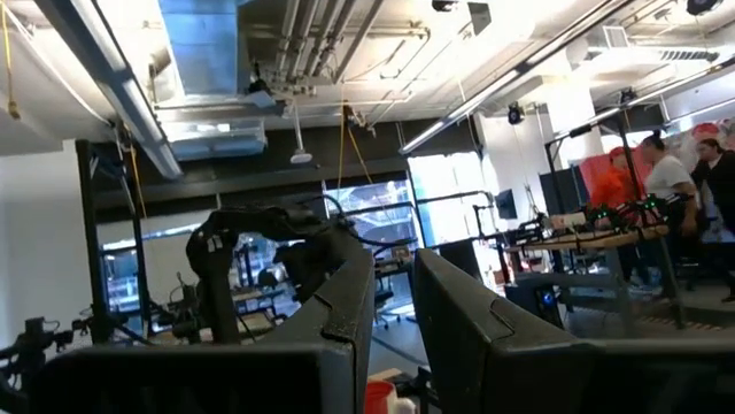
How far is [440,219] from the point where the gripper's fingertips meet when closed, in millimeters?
5049

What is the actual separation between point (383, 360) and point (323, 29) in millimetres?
2939

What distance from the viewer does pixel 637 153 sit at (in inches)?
138.15

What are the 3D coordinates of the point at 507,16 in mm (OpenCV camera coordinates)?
(1221, -1604, 3199)

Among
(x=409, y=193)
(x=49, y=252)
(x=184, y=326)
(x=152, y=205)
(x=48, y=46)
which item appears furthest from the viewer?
(x=409, y=193)

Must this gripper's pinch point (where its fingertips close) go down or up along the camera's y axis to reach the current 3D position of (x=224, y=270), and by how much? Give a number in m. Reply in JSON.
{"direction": "down", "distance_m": 0.110}

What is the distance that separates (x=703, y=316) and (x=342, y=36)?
354.3 centimetres

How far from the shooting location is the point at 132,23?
2.82 meters

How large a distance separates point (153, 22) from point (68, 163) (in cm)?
177.9

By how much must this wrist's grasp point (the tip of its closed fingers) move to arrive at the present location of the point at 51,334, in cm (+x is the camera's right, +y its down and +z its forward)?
(-137.7, 55.0, 150.5)

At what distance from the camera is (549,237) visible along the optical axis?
3458mm

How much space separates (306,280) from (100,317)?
180.2cm

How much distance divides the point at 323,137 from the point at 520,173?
8.756 feet

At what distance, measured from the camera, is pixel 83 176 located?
6.388 feet

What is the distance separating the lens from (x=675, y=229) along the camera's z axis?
3028 mm

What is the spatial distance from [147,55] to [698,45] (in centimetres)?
555.7

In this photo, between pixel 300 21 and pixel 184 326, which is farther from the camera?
pixel 300 21

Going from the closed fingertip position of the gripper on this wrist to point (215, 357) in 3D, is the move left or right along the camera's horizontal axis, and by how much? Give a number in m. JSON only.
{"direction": "left", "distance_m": 0.025}

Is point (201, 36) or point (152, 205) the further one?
point (152, 205)

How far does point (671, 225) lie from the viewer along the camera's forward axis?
2.98m

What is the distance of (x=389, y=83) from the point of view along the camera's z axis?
425.8 cm

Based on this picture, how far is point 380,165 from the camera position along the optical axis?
16.979 feet

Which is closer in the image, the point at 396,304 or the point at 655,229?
the point at 655,229

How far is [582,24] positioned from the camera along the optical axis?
3469 mm

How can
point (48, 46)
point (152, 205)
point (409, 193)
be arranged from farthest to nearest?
1. point (409, 193)
2. point (152, 205)
3. point (48, 46)

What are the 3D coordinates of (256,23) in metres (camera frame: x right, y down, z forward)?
(-0.885, -1.467, 3.045)

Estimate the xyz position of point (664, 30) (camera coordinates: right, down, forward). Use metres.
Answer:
(3.206, -1.848, 3.968)
